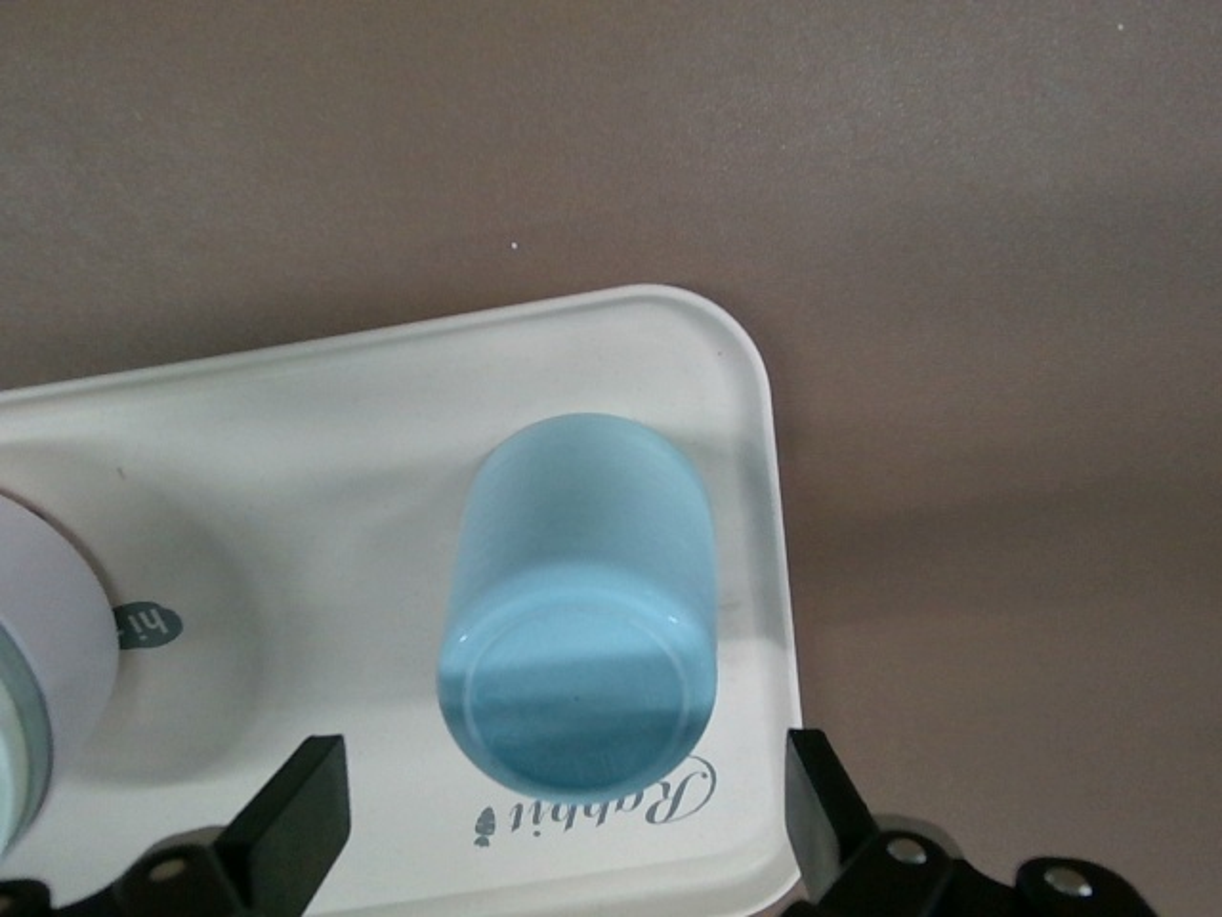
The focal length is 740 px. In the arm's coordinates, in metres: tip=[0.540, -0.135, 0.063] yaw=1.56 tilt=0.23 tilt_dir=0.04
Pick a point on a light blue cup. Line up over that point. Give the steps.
Light blue cup: pixel (583, 602)
Spot straight below the gripper: (570, 746)
Offset right in the image ≈ 0.006 m
Offset up in the image ≈ 0.044 m
Image right, in the arm's axes = (cos(yaw), sin(yaw)) = (cos(1.56), sin(1.56)) = (0.011, 1.000)
Image up, in the arm's axes = (-sin(yaw), cos(yaw)) = (-1.000, 0.011)
Move = offset right * image right + offset up * image up = 0.006 * (0.011, 1.000) + 0.044 * (-1.000, 0.011) = (-0.044, 0.006) m
Goal = tip + move = (0.540, -0.135) + (-0.044, 0.006) = (0.496, -0.129) m
Distance to move = sqrt((-0.044)^2 + 0.006^2) = 0.044 m
Lined up before moving (within 0.02 m)? 0.044 >= 0.02, so no
